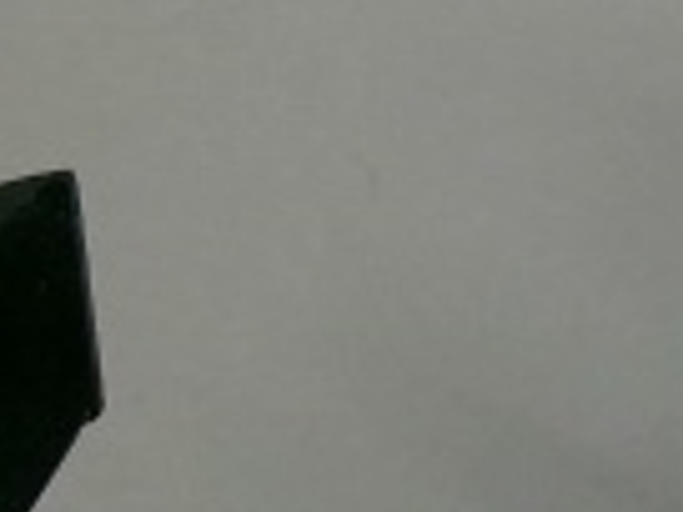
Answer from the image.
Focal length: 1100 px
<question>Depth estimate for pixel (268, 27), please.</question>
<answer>21.8 centimeters</answer>
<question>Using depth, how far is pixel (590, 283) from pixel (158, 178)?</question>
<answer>8.0 centimeters</answer>
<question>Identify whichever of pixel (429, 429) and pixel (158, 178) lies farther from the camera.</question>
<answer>Pixel (158, 178)</answer>
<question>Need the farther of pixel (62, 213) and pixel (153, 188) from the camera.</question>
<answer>Pixel (153, 188)</answer>
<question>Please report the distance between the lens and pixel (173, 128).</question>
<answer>20.6 centimeters</answer>
